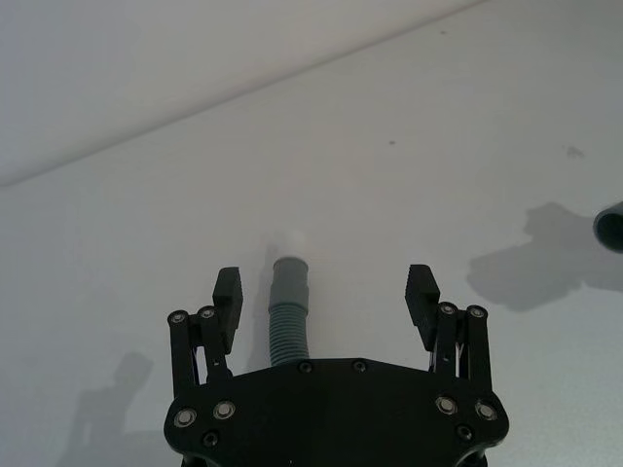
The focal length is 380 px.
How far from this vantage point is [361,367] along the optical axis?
4.43 inches

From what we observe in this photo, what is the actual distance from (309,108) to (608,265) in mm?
318

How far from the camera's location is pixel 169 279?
294 millimetres

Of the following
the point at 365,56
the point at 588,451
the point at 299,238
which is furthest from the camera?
the point at 365,56

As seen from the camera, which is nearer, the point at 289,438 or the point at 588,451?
the point at 289,438

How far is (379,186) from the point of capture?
36.8 cm

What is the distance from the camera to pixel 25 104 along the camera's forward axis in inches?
12.43

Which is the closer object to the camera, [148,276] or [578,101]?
[148,276]

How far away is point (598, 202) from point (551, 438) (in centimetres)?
21.1

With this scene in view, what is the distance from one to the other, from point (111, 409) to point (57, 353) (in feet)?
0.194

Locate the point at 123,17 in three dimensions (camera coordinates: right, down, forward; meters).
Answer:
(-0.154, -0.179, 0.312)

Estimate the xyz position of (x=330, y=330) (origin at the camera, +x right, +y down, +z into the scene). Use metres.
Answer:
(0.014, 0.069, 0.277)

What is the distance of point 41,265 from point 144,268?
8.4cm

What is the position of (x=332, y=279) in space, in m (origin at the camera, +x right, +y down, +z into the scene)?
(0.017, 0.035, 0.305)

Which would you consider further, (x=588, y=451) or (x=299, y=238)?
(x=299, y=238)

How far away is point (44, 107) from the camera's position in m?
0.325

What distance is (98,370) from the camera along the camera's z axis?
0.824ft

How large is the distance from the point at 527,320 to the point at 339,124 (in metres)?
0.264

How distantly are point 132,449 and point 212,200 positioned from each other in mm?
200

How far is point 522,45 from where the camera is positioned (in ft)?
1.701

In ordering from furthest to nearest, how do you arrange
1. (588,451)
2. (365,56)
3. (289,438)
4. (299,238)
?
1. (365,56)
2. (299,238)
3. (588,451)
4. (289,438)

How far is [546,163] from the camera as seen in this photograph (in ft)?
1.215

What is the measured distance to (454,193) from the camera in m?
0.357
